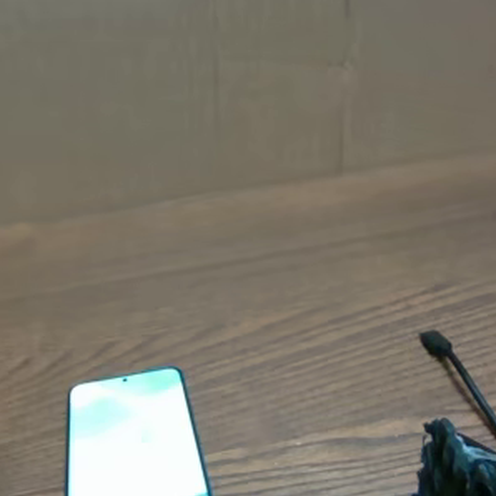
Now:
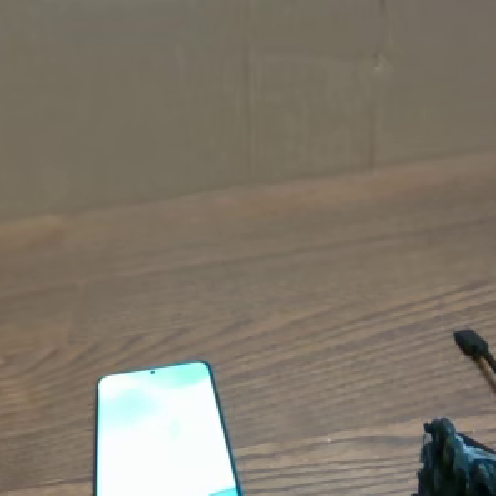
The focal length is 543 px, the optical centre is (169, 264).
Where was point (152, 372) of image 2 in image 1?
[124, 379]
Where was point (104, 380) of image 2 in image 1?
[76, 388]
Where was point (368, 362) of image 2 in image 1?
[337, 364]
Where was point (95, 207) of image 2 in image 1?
[68, 214]
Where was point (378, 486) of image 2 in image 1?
[347, 488]
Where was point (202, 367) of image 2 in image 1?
[173, 373]
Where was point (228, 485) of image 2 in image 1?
[200, 490]
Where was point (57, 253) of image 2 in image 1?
[29, 262]
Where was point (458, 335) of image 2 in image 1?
[424, 336]
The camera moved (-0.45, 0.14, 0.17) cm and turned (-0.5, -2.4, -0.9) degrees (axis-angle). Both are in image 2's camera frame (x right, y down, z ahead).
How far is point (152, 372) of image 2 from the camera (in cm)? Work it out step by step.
In image 1: (124, 379)
Lens distortion: small
Corrected for the turn = (124, 379) rotated by (0.5, 2.4, 0.9) degrees = (145, 373)
Parallax in x = 145 - 152 = -7 px, too small to triangulate
Depth by eye ≈ 35.6 cm
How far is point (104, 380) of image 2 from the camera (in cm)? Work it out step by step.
In image 1: (76, 388)
Lens distortion: small
Corrected for the turn = (76, 388) rotated by (0.5, 2.4, 0.9) degrees = (98, 381)
Parallax in x = 98 - 104 = -6 px, too small to triangulate
Depth by eye ≈ 35.4 cm
